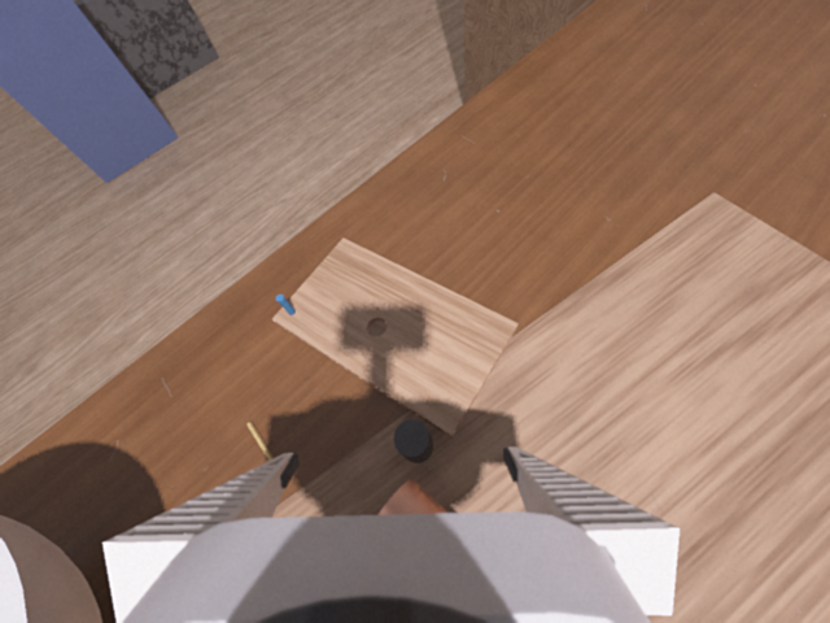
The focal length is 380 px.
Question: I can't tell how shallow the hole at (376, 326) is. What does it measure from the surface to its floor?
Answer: 5 millimeters

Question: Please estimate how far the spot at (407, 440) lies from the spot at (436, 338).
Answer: 78 millimeters

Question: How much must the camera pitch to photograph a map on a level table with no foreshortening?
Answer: 29 deg

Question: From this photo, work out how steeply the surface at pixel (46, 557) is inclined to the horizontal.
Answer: 74 deg

